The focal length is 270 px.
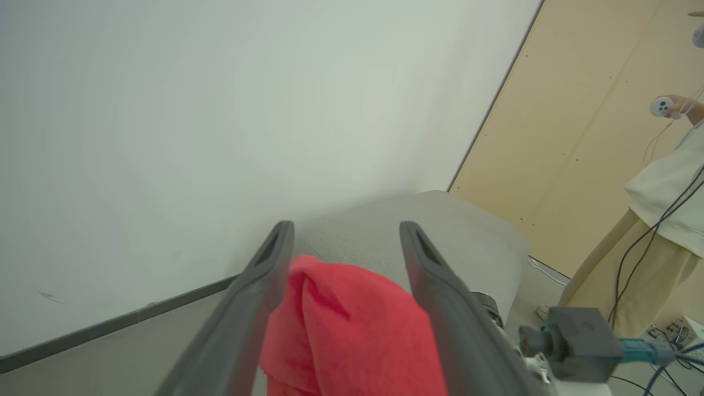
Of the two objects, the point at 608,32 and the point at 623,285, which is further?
the point at 608,32

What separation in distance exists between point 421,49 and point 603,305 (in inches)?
45.01

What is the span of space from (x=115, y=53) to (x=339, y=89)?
55.0cm

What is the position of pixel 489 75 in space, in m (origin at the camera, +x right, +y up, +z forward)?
(0.822, 0.818, 1.575)

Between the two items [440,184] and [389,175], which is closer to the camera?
[389,175]

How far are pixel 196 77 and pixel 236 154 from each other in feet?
0.66

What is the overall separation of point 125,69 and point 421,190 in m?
1.51

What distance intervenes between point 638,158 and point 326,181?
1837 millimetres

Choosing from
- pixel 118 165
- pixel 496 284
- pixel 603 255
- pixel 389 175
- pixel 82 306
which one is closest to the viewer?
pixel 118 165

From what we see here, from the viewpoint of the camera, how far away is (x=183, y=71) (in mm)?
526

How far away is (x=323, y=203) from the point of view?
3.461ft

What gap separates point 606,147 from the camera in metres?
1.54

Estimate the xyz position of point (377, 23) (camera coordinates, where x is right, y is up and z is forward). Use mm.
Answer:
(77, 578, 803)

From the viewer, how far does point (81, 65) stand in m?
0.42

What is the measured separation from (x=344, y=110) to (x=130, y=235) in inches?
27.15

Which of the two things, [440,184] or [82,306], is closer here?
[82,306]

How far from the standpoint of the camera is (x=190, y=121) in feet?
1.91

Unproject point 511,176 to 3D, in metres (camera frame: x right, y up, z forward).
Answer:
(1.132, 0.250, 1.877)

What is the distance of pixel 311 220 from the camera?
3.472 ft

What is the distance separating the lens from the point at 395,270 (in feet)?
2.25

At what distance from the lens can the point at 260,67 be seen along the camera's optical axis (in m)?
0.63

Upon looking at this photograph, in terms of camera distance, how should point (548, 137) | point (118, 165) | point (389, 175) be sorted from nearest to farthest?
point (118, 165)
point (389, 175)
point (548, 137)

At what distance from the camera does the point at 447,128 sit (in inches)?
60.46
